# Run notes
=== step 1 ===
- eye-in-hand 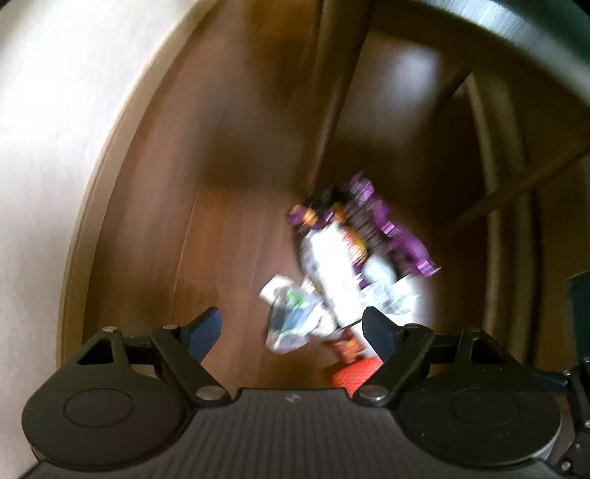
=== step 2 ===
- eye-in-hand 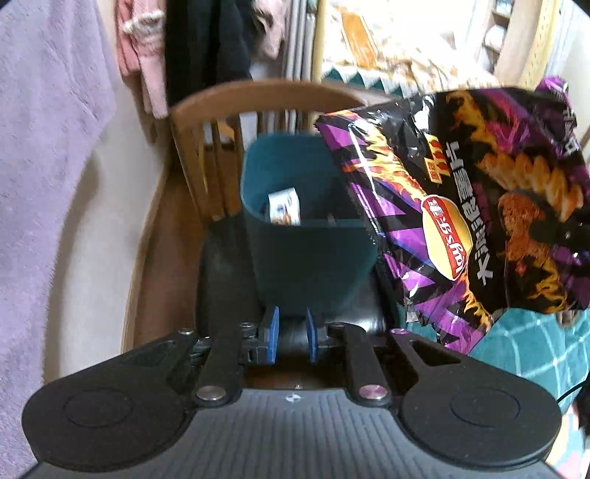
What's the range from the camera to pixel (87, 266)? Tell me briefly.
Depth: 0.63 meters.
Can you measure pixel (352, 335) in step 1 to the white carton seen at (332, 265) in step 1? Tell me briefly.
About 0.13 meters.
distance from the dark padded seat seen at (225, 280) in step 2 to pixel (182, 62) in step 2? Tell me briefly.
Straight line: 0.89 meters.
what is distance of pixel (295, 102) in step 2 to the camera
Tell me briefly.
About 0.59 meters.
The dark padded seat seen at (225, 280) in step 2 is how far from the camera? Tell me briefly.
It's roughly 0.56 meters from the lens.
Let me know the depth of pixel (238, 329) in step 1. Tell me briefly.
The depth is 0.46 meters.
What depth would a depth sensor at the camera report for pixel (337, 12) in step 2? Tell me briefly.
About 1.29 meters from the camera.
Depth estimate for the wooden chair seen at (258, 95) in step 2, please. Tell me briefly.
That's 0.56 meters.
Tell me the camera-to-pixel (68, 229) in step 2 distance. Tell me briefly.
Roughly 0.54 meters from the viewpoint.
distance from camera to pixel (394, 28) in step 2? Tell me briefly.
Roughly 1.27 meters from the viewpoint.
